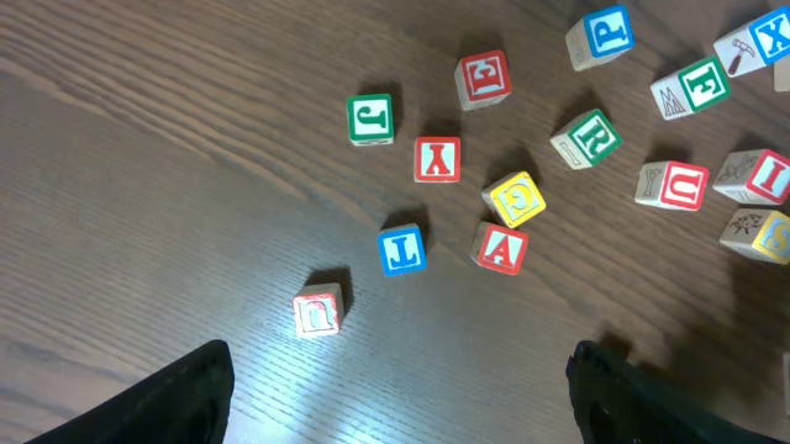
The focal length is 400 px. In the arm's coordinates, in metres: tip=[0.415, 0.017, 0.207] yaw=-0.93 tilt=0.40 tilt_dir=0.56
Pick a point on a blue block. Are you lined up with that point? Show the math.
Blue block: at (401, 248)
Spot straight below the gripper: (388, 257)
Offset right in the picture: about 0.009 m
Offset up in the picture: about 0.006 m
Picture right, in the arm's axes = (cos(yaw), sin(yaw)) = (cos(-0.93), sin(-0.93)) = (0.598, -0.802)
Picture up, in the arm's axes = (-sin(yaw), cos(yaw)) = (0.802, 0.598)
Move = offset right * picture right + offset up * picture up = 0.009 * (0.598, -0.802) + 0.006 * (0.802, 0.598) = (0.010, -0.004) m
New position = tip + move = (0.415, 0.017) + (0.010, -0.004) = (0.425, 0.013) m
Length of the move = sqrt(0.010^2 + (-0.004)^2) = 0.011 m
Lined up (within 0.02 m)? 0.011 < 0.02, so yes
